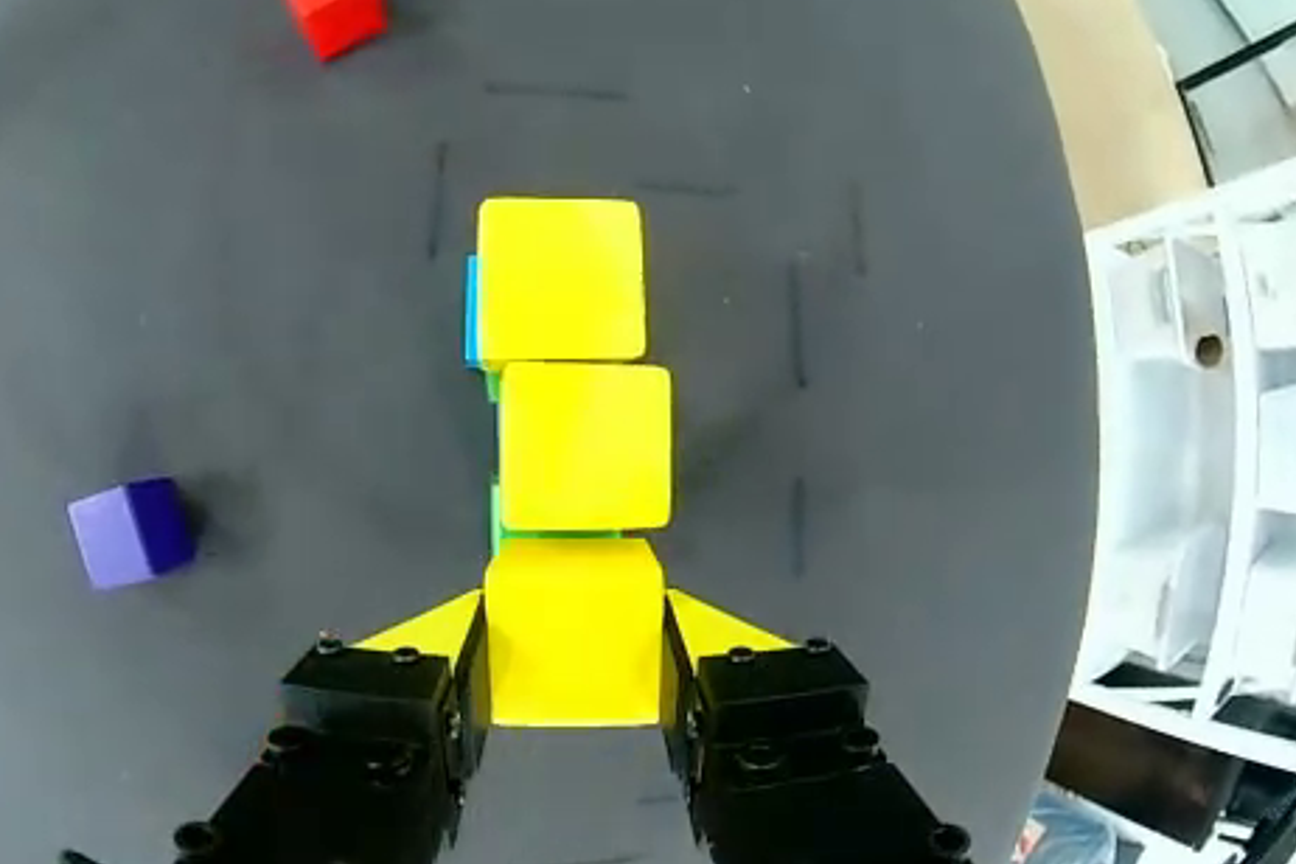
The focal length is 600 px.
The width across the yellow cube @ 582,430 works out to 1.2 inches.
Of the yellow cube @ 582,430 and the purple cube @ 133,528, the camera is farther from the purple cube.
